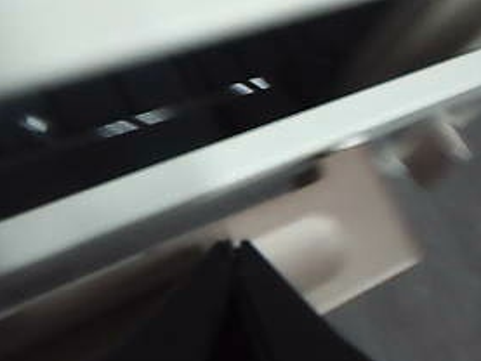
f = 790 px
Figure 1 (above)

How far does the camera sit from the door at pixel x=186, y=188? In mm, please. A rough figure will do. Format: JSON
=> {"estimate_mm": 143}
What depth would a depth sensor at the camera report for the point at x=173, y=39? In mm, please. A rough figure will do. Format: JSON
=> {"estimate_mm": 134}
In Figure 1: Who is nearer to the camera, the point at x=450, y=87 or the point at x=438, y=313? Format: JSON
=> {"estimate": "point at x=450, y=87"}
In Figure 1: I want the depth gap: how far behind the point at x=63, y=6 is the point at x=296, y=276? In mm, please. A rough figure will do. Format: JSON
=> {"estimate_mm": 80}
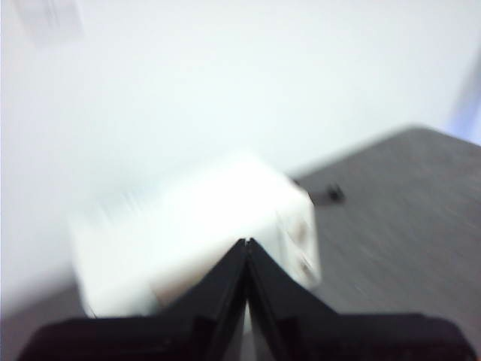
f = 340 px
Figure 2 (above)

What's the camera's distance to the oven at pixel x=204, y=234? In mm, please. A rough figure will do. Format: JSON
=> {"estimate_mm": 512}
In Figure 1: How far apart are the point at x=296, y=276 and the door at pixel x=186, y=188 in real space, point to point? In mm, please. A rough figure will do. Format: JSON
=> {"estimate_mm": 72}
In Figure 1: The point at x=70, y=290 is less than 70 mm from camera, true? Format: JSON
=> {"estimate": false}
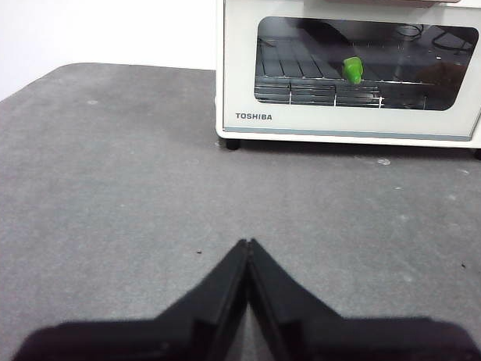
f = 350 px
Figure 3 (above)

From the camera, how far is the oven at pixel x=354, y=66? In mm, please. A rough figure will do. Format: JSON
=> {"estimate_mm": 374}
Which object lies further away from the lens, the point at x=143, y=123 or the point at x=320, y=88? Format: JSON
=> {"estimate": "point at x=143, y=123"}
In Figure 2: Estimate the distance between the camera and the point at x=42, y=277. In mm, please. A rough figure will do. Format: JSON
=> {"estimate_mm": 779}
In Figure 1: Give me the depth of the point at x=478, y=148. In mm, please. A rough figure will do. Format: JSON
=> {"estimate_mm": 419}
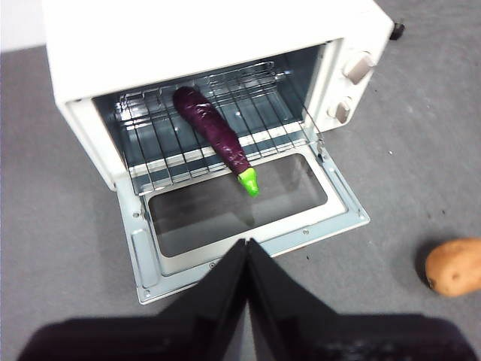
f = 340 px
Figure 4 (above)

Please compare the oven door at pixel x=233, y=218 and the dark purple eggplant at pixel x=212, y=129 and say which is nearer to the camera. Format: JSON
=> {"estimate": "dark purple eggplant"}
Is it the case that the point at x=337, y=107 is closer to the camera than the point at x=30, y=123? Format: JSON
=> {"estimate": true}
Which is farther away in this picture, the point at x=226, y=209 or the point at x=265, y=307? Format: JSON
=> {"estimate": "point at x=226, y=209"}
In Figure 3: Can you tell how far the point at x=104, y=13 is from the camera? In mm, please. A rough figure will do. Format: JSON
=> {"estimate_mm": 692}
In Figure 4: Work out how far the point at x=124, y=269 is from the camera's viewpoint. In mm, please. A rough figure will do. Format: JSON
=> {"estimate_mm": 435}
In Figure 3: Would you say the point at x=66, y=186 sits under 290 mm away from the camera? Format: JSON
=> {"estimate": false}
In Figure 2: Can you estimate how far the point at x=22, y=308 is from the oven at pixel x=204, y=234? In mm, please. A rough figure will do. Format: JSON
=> {"estimate_mm": 506}
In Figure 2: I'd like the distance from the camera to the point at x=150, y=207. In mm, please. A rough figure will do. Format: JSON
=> {"estimate_mm": 593}
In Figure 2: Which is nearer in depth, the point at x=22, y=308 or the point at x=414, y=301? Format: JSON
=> {"estimate": "point at x=414, y=301"}
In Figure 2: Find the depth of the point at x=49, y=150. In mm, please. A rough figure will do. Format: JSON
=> {"estimate_mm": 678}
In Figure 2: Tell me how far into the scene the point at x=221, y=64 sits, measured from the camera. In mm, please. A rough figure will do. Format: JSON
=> {"estimate_mm": 770}
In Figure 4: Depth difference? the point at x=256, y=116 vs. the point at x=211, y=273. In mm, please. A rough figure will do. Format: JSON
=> {"estimate_mm": 425}
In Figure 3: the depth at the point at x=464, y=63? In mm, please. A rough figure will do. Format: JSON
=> {"estimate_mm": 368}
